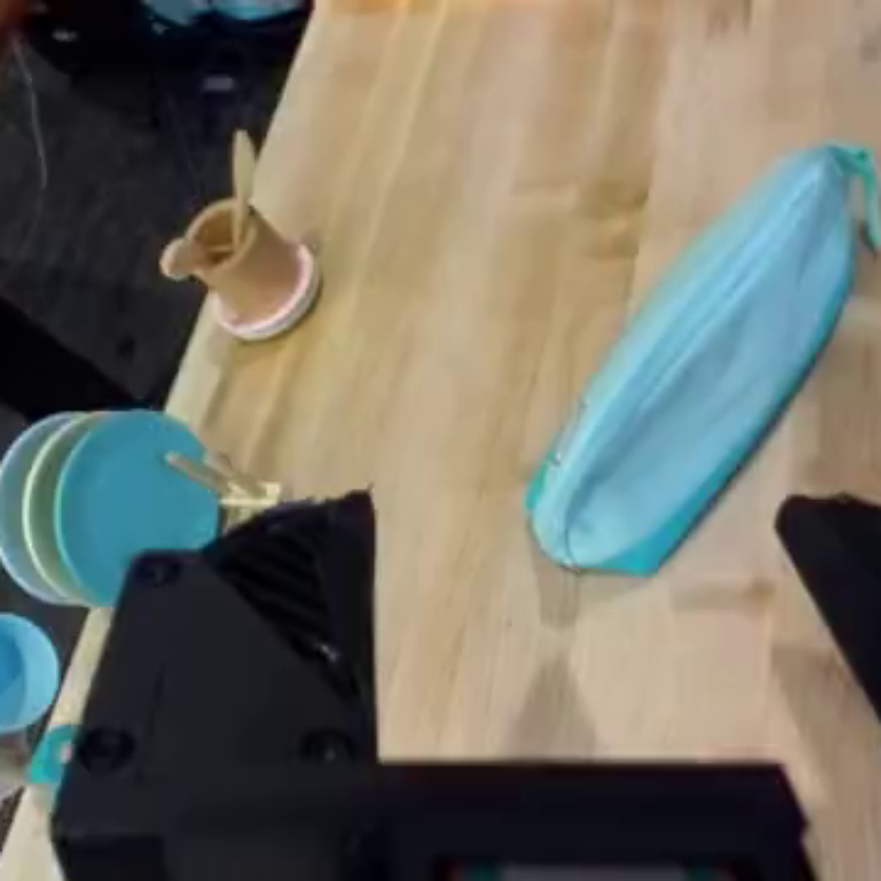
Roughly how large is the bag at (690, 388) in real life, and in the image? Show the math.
Actual size ≈ 23.7 cm
Edge pixels: (571, 565), (854, 148)
Size in pixels = √((854 − 571)² + (565 − 148)²) = 504 px
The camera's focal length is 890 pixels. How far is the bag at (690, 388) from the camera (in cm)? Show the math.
Depth = focal length × actual size / size in pixels = 890 × 23.7 / 504 = 41.9 cm
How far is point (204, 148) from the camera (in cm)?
217.7
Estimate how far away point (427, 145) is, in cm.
64.0
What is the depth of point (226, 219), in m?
0.585
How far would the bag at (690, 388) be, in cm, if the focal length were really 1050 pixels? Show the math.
Depth = focal length × actual size / size in pixels = 1050 × 23.7 / 504 = 49.4 cm
